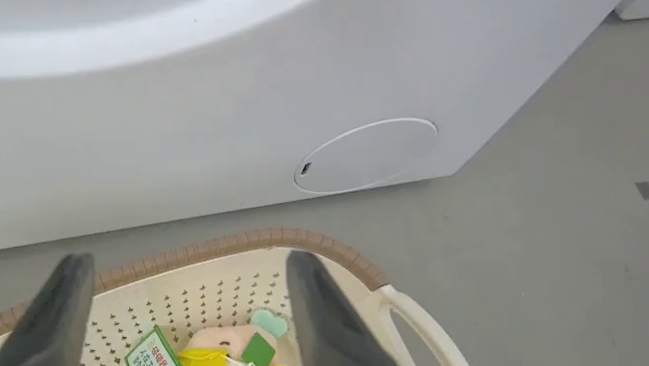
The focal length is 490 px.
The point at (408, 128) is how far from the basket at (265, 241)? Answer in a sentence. In the real scene, the basket at (265, 241) and the point at (408, 128) are separated by 15.6 centimetres, point to point.
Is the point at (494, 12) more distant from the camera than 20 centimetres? Yes
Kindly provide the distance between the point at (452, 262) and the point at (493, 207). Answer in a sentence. The distance from the point at (452, 262) to the point at (493, 207) is 7.9 centimetres.
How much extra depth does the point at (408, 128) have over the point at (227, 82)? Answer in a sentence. Relative to the point at (227, 82), the point at (408, 128) is further back by 11.5 centimetres.
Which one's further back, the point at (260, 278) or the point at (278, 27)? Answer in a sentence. Of the point at (260, 278) and the point at (278, 27), the one sitting further away is the point at (260, 278).
